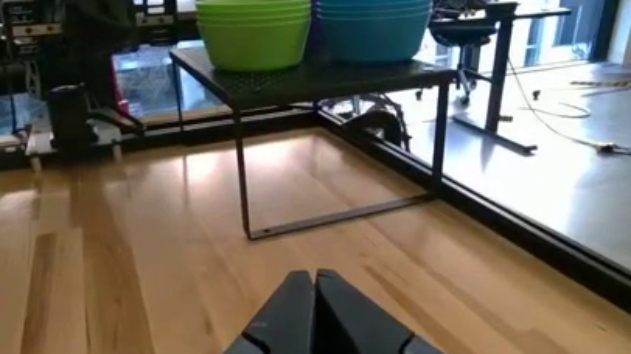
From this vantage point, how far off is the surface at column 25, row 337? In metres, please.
0.34
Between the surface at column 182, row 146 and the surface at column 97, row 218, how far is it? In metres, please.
0.23
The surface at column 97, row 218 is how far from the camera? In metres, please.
0.52
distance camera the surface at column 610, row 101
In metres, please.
4.22
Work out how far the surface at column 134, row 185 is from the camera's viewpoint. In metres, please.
0.60
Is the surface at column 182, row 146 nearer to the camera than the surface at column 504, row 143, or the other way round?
surface at column 182, row 146
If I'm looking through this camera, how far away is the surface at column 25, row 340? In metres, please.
0.34
